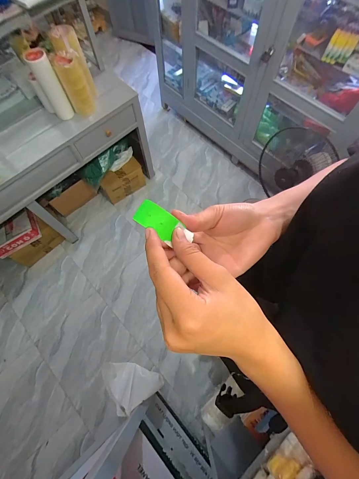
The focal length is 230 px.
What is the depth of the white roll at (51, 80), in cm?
109.0
